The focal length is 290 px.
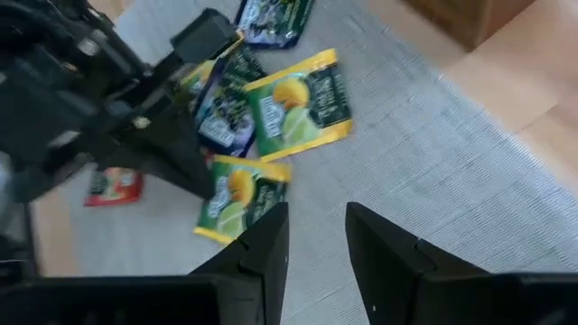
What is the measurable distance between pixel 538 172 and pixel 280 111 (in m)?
0.161

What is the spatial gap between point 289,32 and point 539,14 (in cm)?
16.5

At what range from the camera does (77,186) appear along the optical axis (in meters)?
0.314

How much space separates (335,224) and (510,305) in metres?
0.151

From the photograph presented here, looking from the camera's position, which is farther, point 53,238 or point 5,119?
point 53,238

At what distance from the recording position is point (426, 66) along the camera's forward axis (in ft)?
0.615

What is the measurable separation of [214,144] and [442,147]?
169 mm

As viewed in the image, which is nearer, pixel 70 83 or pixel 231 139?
pixel 70 83

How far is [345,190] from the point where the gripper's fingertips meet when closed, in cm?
8.3

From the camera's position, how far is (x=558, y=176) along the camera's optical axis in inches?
5.75

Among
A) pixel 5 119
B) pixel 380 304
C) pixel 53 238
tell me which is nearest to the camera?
pixel 380 304

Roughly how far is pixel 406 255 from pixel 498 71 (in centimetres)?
15.9

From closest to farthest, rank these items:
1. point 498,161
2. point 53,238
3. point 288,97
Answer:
point 498,161
point 288,97
point 53,238

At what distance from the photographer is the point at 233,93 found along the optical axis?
0.244 metres

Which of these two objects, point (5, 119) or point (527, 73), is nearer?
point (5, 119)

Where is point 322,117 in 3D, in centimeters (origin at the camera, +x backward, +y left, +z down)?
(-20.6, -2.0, -3.3)

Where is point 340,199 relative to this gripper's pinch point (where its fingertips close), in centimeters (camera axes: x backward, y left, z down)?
(-8.0, -2.0, 0.5)

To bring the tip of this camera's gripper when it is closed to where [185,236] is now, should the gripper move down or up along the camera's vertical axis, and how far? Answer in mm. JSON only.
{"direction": "down", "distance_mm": 40}

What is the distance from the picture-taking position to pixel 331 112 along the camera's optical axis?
0.204 m

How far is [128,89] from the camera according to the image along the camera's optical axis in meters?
0.187

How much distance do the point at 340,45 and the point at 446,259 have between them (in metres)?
0.190

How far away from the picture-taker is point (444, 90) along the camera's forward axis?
0.179m

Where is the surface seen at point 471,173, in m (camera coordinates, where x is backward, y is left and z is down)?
(-0.162, -0.099, 0.005)

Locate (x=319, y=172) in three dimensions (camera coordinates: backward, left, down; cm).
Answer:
(-20.0, -1.7, 0.6)

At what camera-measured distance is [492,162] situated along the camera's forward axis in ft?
0.522

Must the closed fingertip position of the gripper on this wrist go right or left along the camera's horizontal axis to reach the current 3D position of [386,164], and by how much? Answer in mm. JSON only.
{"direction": "right", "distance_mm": 47}

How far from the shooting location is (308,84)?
215 millimetres
